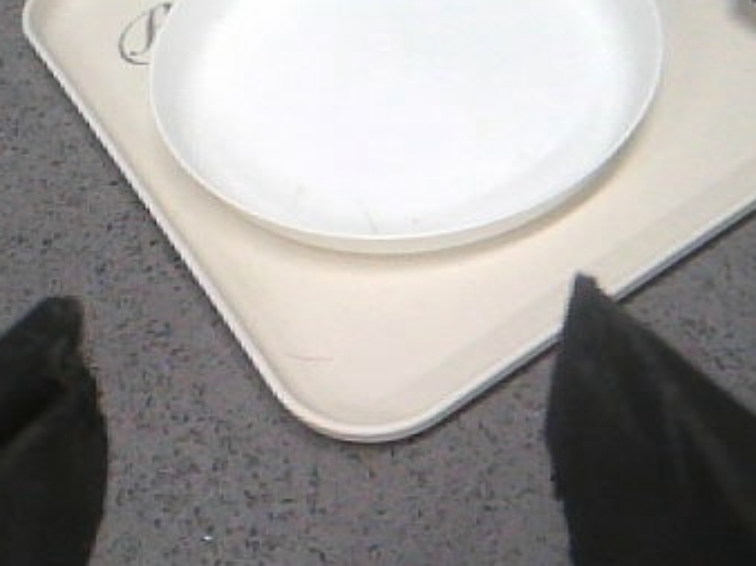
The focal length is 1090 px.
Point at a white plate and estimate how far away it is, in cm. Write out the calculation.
Location: (401, 70)
Endpoints: (150, 71), (658, 71)
Size in the image = 658 - 150 = 508 px
True size ≈ 18.0 cm
Distance = focal length · true size / size in the image = 1090 · 18.0 / 508 = 38.6 cm
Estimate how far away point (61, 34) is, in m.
0.45
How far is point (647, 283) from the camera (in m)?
0.34
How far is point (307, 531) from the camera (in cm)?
29.5
